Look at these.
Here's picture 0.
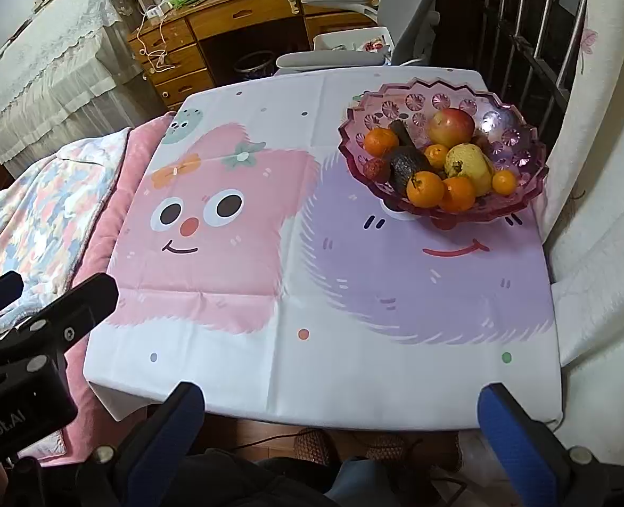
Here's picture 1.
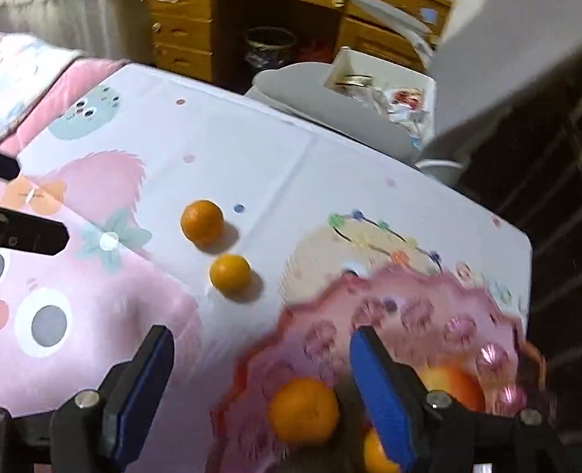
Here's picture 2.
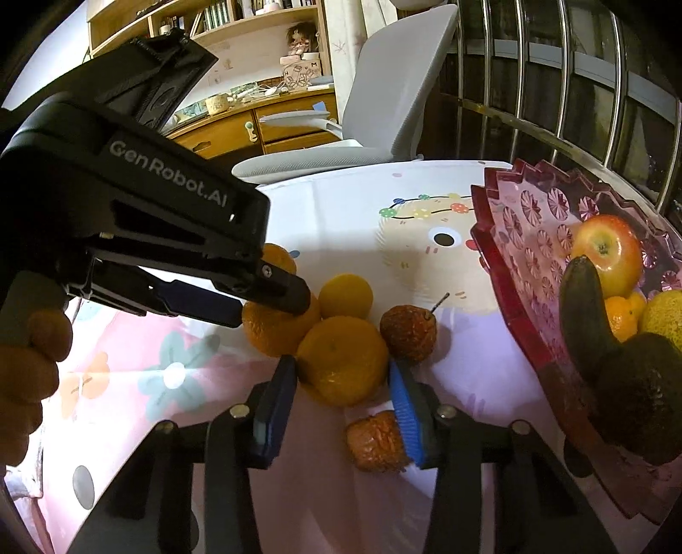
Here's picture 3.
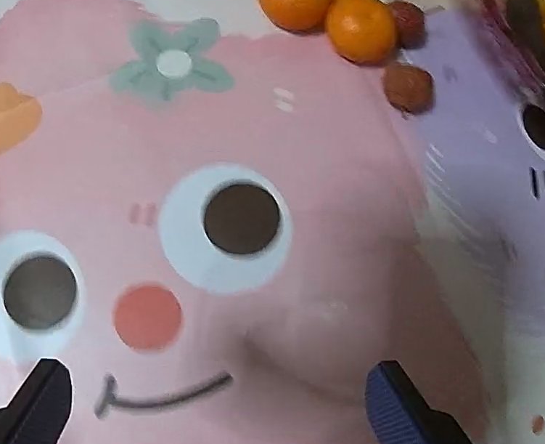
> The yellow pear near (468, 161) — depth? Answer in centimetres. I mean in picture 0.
~33.7 cm
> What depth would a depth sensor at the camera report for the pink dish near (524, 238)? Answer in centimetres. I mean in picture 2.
~14.8 cm
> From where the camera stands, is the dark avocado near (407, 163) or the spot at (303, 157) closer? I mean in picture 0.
the dark avocado near (407, 163)
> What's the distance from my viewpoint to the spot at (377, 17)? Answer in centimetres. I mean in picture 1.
~73.3 cm
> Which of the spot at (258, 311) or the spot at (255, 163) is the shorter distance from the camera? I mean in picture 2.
the spot at (258, 311)
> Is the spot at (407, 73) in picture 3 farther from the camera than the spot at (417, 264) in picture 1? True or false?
false
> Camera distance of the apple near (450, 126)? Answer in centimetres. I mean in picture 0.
~39.1 cm
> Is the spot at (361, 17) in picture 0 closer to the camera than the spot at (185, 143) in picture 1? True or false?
false
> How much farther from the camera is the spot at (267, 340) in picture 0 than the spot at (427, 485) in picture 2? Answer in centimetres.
26.7 cm
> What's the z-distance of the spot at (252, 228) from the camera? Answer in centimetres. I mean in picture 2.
~6.8 cm
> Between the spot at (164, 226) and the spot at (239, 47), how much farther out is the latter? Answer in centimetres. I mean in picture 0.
~105.8 cm
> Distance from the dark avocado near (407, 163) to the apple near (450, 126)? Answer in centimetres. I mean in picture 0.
~11.1 cm
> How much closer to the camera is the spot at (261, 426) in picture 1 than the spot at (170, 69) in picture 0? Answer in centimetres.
111.2 cm
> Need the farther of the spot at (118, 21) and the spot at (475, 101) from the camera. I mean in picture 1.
the spot at (118, 21)
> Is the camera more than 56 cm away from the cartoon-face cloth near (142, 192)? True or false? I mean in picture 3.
false
